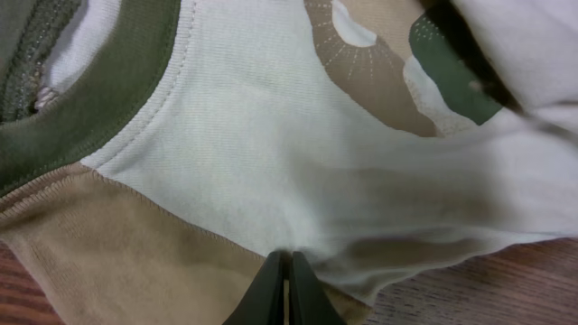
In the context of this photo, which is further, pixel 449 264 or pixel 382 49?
pixel 449 264

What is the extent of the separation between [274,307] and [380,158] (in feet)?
0.193

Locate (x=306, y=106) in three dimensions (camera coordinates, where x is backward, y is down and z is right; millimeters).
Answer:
(-92, -18, 5)

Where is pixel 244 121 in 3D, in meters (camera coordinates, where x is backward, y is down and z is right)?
(-0.092, -0.013, -0.014)

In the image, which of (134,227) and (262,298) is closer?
(262,298)

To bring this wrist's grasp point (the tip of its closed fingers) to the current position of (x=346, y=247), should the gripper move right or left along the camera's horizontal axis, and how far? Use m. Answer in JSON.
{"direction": "right", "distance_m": 0.021}

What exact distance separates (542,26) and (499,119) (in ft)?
0.098

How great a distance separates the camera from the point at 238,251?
10.2 cm

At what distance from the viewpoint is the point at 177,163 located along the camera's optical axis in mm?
92

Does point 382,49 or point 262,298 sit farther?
point 382,49

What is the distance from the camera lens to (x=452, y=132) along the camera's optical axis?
0.331 ft

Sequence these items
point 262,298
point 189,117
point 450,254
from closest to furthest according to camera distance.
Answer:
point 262,298
point 189,117
point 450,254

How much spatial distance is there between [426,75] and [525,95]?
0.115 feet

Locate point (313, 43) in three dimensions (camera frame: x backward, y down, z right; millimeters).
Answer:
(-89, -37, 7)

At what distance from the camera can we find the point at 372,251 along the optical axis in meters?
0.107

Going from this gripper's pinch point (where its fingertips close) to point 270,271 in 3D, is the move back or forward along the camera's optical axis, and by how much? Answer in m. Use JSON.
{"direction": "back", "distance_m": 0.017}

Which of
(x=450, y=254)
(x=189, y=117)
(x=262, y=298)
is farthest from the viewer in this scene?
(x=450, y=254)

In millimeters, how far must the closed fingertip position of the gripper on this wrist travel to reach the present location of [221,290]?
27

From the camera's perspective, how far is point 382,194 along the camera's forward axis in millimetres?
102

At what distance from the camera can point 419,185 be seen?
10.3 cm

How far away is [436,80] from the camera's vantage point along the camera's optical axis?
9.7cm

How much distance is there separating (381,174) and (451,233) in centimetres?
3.8

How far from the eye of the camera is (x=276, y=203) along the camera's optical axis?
9.9 cm

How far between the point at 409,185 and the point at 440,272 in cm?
4.4

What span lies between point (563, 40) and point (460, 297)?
0.332 ft

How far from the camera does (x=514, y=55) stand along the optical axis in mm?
92

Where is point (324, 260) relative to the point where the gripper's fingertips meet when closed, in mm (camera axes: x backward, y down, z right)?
(-9, 1, 13)
